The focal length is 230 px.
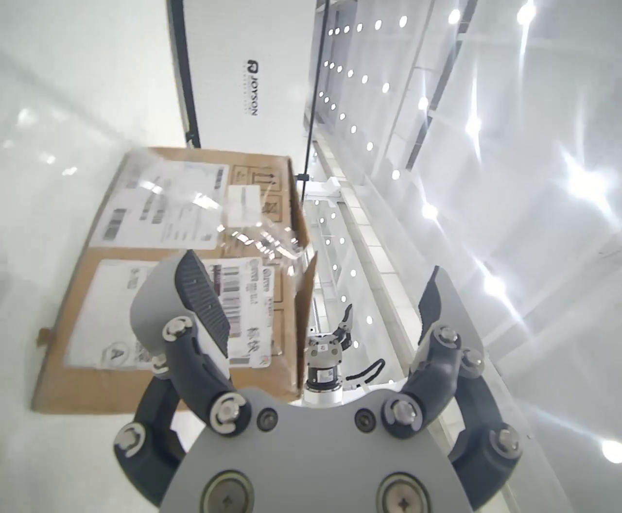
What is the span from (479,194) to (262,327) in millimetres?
5043

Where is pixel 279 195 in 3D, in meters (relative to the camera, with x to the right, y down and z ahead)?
(-0.037, -0.060, 0.228)

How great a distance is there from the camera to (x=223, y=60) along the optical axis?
1739 millimetres

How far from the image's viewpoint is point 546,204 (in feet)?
10.274

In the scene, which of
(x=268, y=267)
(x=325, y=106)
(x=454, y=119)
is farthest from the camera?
(x=325, y=106)

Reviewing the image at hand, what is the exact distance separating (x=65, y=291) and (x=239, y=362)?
0.134m

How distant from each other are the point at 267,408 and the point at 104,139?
25.7 centimetres

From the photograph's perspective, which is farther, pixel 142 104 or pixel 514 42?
pixel 514 42

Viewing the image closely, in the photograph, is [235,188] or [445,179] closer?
[235,188]

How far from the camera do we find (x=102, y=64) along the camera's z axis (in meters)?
0.176

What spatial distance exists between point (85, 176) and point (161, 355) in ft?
0.604

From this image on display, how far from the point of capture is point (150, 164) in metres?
0.217

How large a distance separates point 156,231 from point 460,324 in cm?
21.6

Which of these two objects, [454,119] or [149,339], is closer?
[149,339]

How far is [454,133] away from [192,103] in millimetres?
4610

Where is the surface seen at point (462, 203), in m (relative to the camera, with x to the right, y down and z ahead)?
(2.797, -1.029, 4.427)

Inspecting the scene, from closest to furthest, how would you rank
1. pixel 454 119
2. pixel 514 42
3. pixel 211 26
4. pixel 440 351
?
pixel 440 351 < pixel 211 26 < pixel 514 42 < pixel 454 119

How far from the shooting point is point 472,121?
401.4 centimetres

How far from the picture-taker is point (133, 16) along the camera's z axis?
8.11 inches

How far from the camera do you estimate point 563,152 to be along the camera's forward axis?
9.238 ft

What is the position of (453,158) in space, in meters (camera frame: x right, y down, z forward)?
(2.669, -1.926, 4.474)

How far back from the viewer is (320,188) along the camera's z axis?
285.50 inches

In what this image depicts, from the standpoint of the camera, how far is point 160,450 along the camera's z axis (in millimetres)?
64
